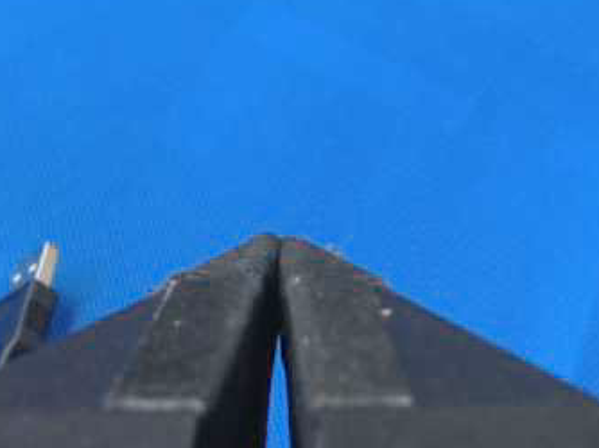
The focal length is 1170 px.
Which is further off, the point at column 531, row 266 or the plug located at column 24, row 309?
point at column 531, row 266
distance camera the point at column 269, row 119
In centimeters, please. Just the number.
31.7
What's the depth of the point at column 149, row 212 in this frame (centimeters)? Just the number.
28.8
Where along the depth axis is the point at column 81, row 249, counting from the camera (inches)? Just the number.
10.9
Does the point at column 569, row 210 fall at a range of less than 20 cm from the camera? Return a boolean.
False
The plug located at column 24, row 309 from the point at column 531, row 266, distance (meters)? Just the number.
0.130
